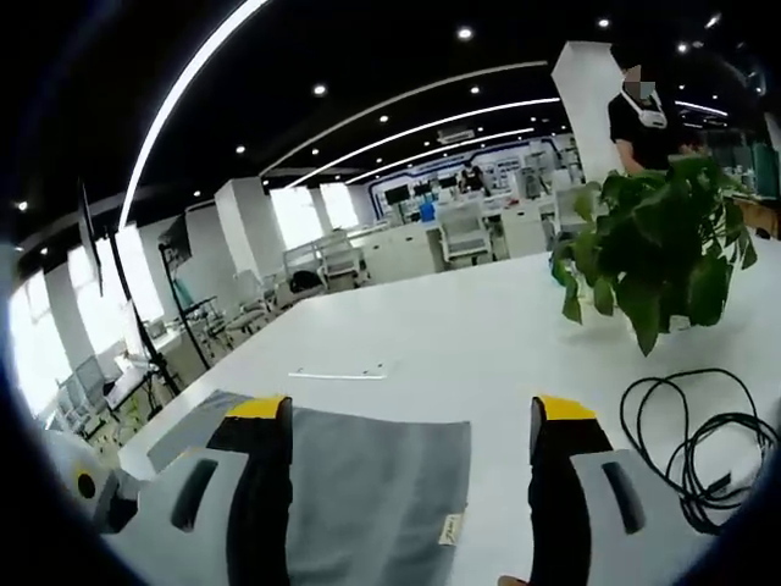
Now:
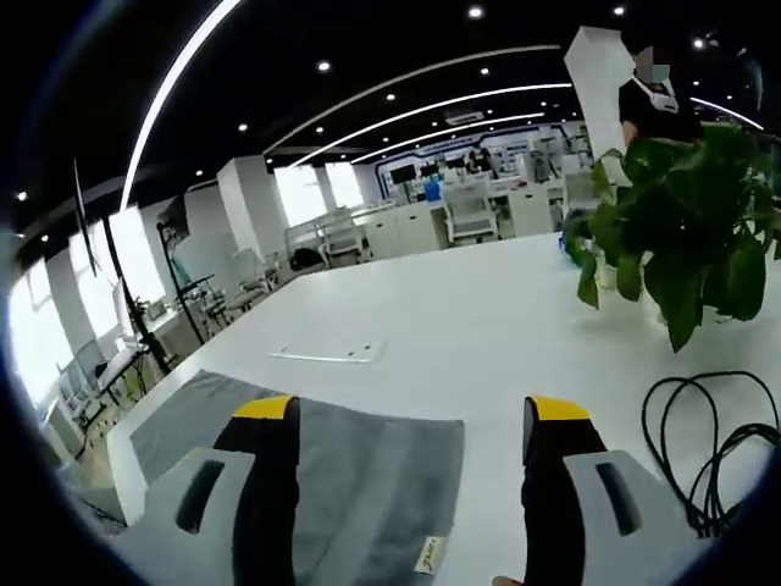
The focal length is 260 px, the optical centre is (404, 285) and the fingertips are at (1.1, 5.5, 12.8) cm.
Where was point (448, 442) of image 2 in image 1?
[458, 440]
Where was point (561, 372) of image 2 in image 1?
[551, 378]
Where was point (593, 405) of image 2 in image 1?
[591, 405]
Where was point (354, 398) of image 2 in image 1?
[372, 409]
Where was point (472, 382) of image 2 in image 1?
[475, 390]
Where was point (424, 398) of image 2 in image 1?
[434, 406]
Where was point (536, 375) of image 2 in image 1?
[529, 381]
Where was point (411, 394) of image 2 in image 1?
[423, 403]
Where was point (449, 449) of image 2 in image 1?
[459, 446]
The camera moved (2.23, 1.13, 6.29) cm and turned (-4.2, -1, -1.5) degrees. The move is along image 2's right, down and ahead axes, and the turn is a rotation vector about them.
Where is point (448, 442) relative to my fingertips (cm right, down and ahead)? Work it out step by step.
Match in image 1: (458, 440)
Lens distortion: too large to triangulate
Estimated depth ≈ 24.5 cm
Right of the camera ≈ 4.8 cm
Down from the camera ≈ 17.3 cm
From the fingertips = (right, down, depth) - fingertips = (4.8, 17.3, 24.5) - (1.1, 5.5, 12.8) = (3.7, 11.8, 11.7) cm
Between the fingers? no
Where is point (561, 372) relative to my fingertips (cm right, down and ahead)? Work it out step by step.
Match in image 1: (551, 378)
Lens distortion: too large to triangulate
Estimated depth ≈ 27.9 cm
Right of the camera ≈ 20.5 cm
Down from the camera ≈ 11.4 cm
From the fingertips = (right, down, depth) - fingertips = (20.5, 11.4, 27.9) - (1.1, 5.5, 12.8) = (19.4, 5.9, 15.1) cm
Between the fingers? no
